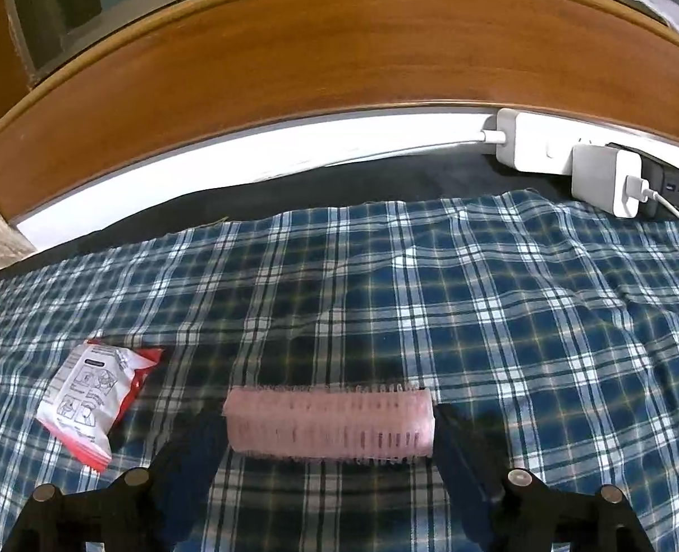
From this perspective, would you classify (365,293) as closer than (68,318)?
Yes

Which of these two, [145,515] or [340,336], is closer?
[145,515]

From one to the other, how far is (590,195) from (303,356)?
220 millimetres

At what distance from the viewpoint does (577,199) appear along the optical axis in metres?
0.208

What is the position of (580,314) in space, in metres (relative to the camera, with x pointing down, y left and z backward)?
(0.015, -0.119, -0.140)

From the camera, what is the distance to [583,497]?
5.7cm

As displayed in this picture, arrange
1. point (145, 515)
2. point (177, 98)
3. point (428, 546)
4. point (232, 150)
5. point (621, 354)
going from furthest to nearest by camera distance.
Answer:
point (232, 150) → point (177, 98) → point (621, 354) → point (428, 546) → point (145, 515)

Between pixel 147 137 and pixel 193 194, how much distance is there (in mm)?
65

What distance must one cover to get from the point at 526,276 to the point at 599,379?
67mm

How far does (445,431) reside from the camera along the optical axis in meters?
0.090

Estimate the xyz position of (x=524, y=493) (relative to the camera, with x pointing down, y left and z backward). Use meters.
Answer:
(0.048, -0.044, -0.060)

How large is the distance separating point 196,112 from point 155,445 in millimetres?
225

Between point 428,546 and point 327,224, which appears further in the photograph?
point 327,224

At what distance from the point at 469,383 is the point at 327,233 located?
0.125 metres

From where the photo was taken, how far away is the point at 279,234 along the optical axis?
22.0 centimetres

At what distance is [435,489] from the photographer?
0.100m

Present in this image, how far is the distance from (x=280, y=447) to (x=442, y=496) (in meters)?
0.059

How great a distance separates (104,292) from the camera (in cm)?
21.1

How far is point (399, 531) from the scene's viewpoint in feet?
0.298

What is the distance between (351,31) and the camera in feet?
0.614

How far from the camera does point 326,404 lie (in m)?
0.106

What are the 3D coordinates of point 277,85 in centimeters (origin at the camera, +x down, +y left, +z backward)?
(-13.5, 4.2, -21.5)

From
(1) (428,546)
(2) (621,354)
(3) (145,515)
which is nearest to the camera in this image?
(3) (145,515)
